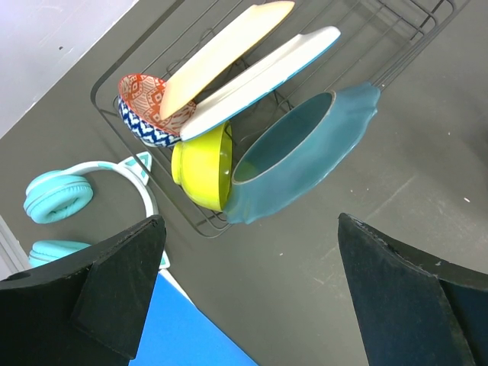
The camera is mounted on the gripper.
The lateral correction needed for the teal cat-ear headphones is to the left.
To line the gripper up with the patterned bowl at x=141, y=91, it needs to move 14.5 cm to the left.
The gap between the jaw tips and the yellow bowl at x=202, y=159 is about 17.7 cm.
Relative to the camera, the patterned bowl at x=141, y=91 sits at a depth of 39.3 cm.
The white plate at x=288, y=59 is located 16.0 cm from the end effector's fingertips.
